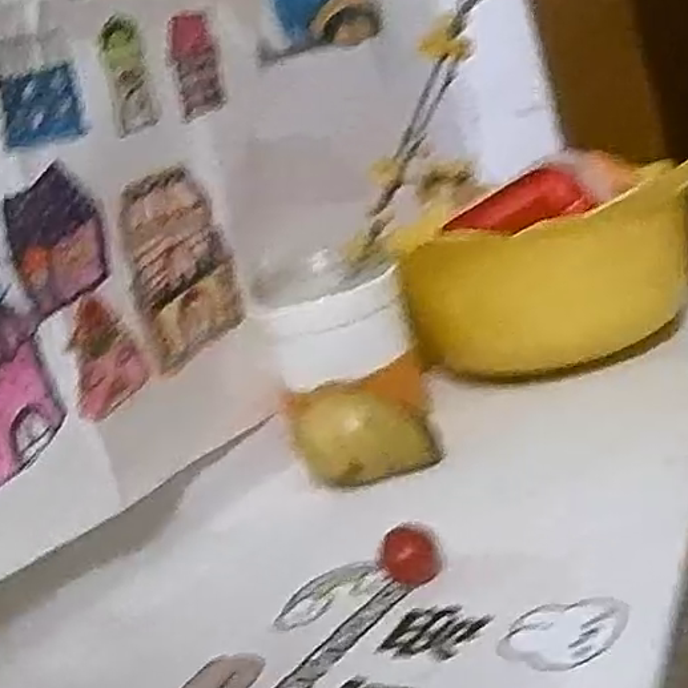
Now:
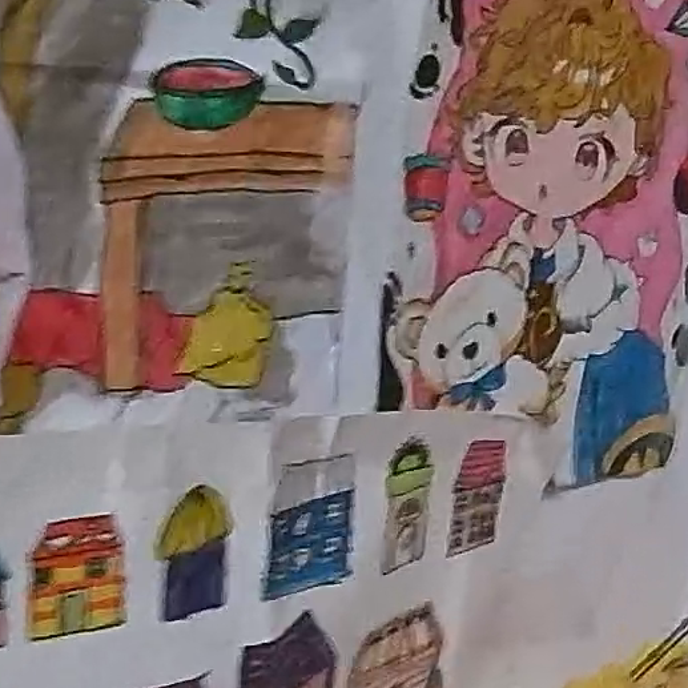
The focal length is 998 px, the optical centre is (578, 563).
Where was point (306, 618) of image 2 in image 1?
[55, 168]
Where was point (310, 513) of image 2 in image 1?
[34, 80]
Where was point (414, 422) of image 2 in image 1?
[111, 3]
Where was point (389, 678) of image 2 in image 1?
[164, 236]
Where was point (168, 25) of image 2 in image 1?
out of view
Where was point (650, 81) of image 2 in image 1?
out of view
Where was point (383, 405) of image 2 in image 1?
out of view
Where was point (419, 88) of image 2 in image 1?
out of view
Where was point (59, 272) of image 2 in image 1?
out of view
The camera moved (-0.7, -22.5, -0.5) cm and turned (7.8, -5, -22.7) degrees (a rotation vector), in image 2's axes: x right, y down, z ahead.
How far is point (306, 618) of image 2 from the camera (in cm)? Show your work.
Same point in image 1: (55, 168)
Lens distortion: too large to triangulate
Depth by eye ≈ 43.8 cm
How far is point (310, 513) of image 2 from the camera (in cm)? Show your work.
Same point in image 1: (34, 80)
Lens distortion: too large to triangulate
Depth by eye ≈ 43.1 cm
